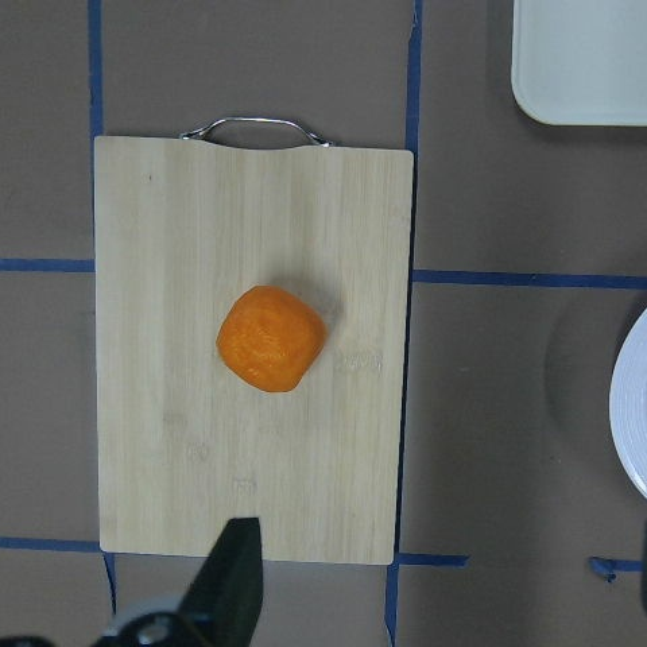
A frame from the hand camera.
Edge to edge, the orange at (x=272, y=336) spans 0.07 m.
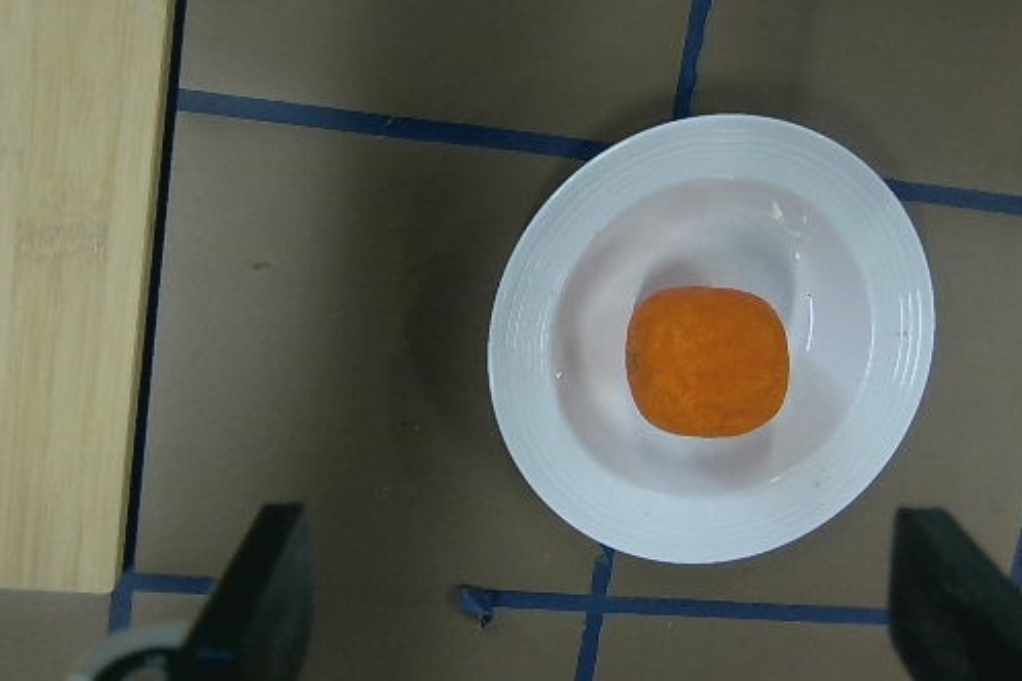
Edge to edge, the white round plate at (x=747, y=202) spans 0.22 m.
